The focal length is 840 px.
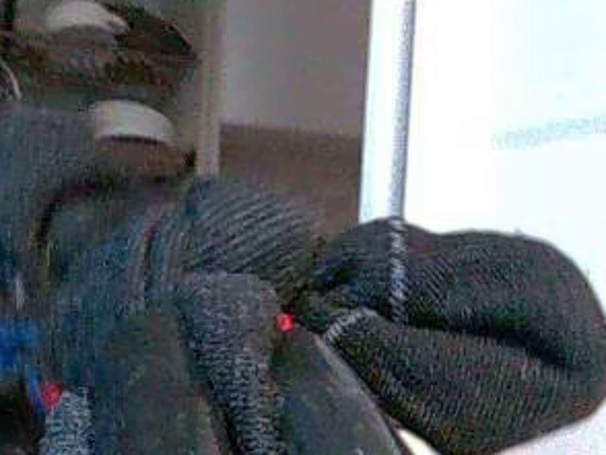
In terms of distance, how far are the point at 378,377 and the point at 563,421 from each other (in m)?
0.02

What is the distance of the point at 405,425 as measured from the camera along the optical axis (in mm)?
90

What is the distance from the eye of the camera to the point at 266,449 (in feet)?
0.22

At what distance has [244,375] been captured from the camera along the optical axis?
75mm

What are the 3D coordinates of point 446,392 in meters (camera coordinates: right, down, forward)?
(0.015, 0.018, 0.092)

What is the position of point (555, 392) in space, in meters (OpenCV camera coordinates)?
(0.027, 0.018, 0.095)

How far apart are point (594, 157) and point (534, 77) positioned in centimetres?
5.3

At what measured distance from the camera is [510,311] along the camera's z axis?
0.10m

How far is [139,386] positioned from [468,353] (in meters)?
0.04

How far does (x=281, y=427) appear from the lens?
0.233 ft

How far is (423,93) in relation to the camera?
451mm

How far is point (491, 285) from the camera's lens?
0.10 m

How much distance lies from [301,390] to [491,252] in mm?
39

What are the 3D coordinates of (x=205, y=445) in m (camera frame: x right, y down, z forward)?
(-0.008, 0.017, 0.064)

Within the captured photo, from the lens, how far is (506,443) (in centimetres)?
9.2

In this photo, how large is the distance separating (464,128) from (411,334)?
0.34 meters

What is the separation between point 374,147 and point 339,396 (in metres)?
0.38

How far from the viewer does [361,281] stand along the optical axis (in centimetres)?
10.6
